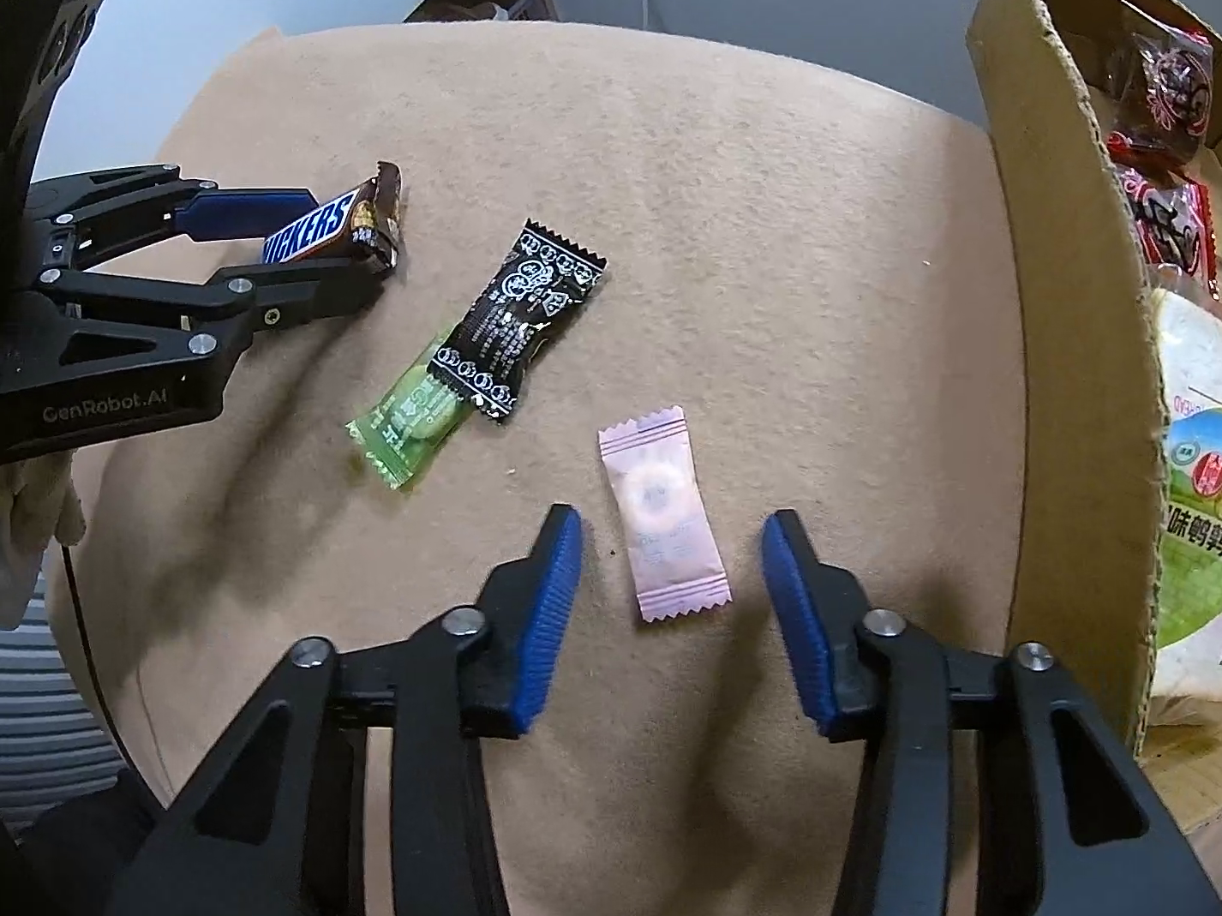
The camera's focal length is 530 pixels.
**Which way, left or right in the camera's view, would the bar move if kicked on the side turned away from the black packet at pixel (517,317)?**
Right.

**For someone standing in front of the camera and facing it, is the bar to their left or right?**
Right.

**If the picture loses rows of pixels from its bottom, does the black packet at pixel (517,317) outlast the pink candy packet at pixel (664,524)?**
Yes.

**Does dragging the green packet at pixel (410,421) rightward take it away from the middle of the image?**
No.

